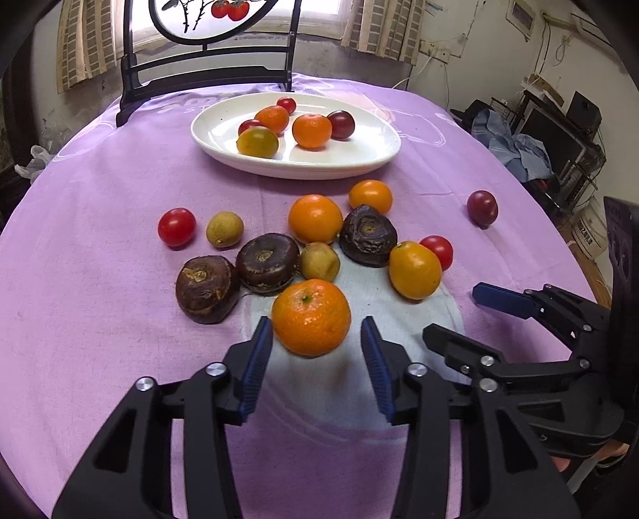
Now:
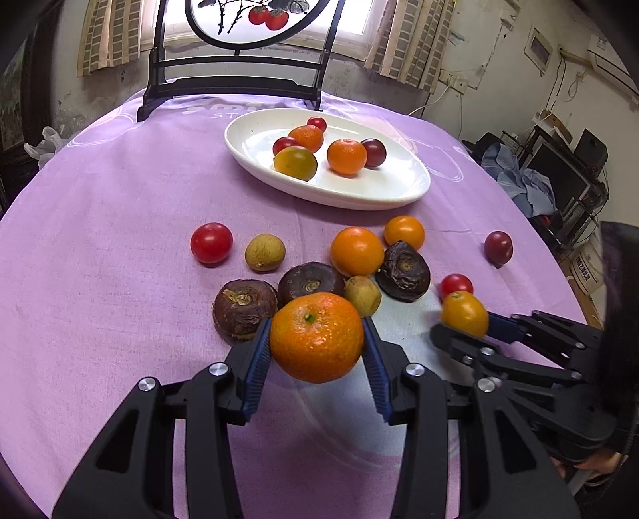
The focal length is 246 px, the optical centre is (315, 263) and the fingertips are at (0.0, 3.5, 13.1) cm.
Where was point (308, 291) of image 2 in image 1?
[261, 261]
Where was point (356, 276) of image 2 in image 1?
[312, 243]
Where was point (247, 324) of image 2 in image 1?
[200, 299]
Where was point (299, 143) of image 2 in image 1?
[262, 124]
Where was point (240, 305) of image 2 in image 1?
[196, 281]
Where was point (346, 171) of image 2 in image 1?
[311, 144]
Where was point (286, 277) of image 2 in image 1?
[242, 250]
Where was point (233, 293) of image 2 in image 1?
[190, 271]
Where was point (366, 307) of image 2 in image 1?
[321, 272]
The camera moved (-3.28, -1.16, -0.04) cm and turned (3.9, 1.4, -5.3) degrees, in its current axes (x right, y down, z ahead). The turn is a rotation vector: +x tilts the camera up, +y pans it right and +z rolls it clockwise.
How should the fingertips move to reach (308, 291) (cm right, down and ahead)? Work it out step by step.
Same point in image 1: (261, 261)
Lens distortion: small
Without the rotation = (261, 261) rotated by (-3.9, -1.4, 5.3) degrees = (254, 272)
Disparity in x = 254 - 308 = -54 px
Pixels from centre = 254 - 315 = -61 px
Depth = (focal length * move right - pixels from centre * move ahead) / disparity = (246 * (-3.28) - (-61) * (-0.04)) / (-54) = (-806.88 - 2.44) / (-54) = -809.32 / (-54) = 15.0 cm
Right of the camera = (x - centre x) * depth / focal length = (308 - 315) * 15.0 / 246 = -0.4 cm
Down from the camera = (y - centre y) * depth / focal length = (291 - 263) * 15.0 / 246 = 1.7 cm
From the fingertips = (right, down, depth) - fingertips = (-0.4, 1.7, 15.0) - (0.0, 3.5, 13.1) = (-0.4, -1.8, 1.9) cm
Between the fingers? no
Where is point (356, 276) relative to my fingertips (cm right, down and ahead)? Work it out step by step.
Same point in image 1: (312, 243)
Lens distortion: small
Without the rotation = (312, 243) rotated by (-3.9, -1.4, 5.3) degrees = (307, 259)
Disparity in x = 307 - 356 = -49 px
Pixels from centre = 307 - 315 = -8 px
Depth = (focal length * move right - pixels from centre * move ahead) / disparity = (246 * (-3.28) - (-8) * (-0.04)) / (-49) = (-806.88 - 0.32) / (-49) = -807.2 / (-49) = 16.5 cm
Right of the camera = (x - centre x) * depth / focal length = (356 - 315) * 16.5 / 246 = 2.8 cm
Down from the camera = (y - centre y) * depth / focal length = (276 - 263) * 16.5 / 246 = 0.9 cm
From the fingertips = (right, down, depth) - fingertips = (2.8, 0.9, 16.5) - (0.0, 3.5, 13.1) = (2.8, -2.6, 3.4) cm
Between the fingers? no
